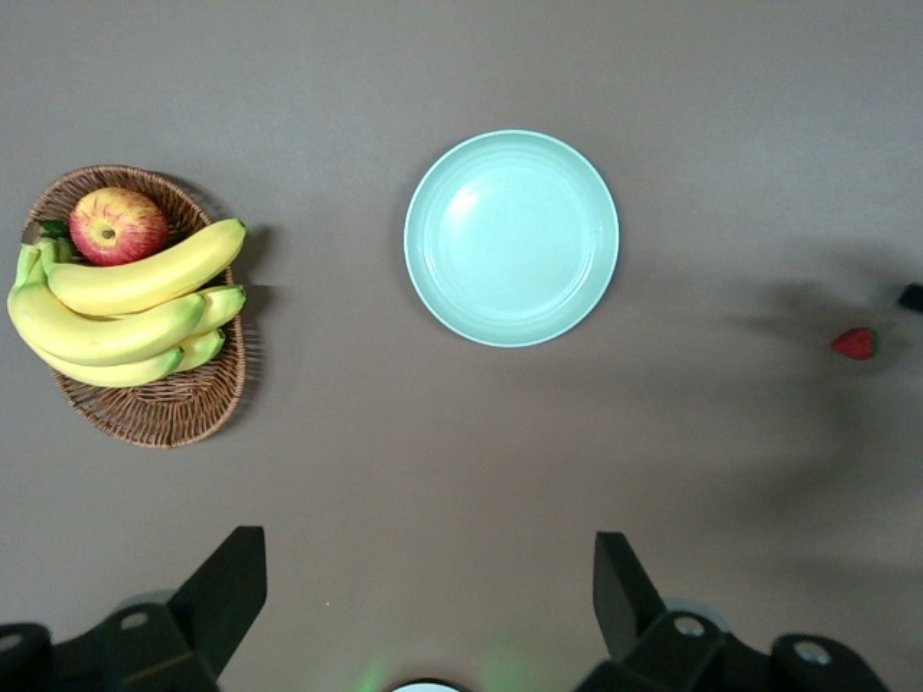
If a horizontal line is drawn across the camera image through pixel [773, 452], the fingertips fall below it.
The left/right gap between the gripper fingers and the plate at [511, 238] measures 5.3 centimeters to the right.
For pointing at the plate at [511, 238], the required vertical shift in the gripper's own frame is up.
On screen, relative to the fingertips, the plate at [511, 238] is higher.
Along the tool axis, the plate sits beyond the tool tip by 38.6 centimeters.
